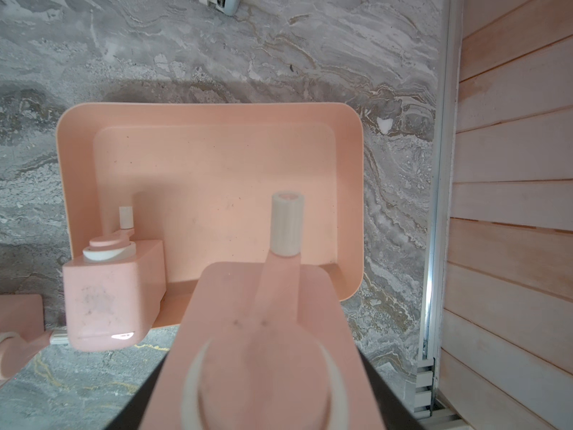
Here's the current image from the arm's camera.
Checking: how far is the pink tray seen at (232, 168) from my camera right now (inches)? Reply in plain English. In this image, the depth of the pink tray seen at (232, 168) is roughly 10.0 in.
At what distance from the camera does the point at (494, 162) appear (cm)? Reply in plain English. The camera is separated from the point at (494, 162) by 34.1 cm.
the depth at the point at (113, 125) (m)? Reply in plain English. Looking through the camera, the point at (113, 125) is about 0.216 m away.
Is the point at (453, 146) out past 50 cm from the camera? No
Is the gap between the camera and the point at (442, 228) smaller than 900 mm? Yes
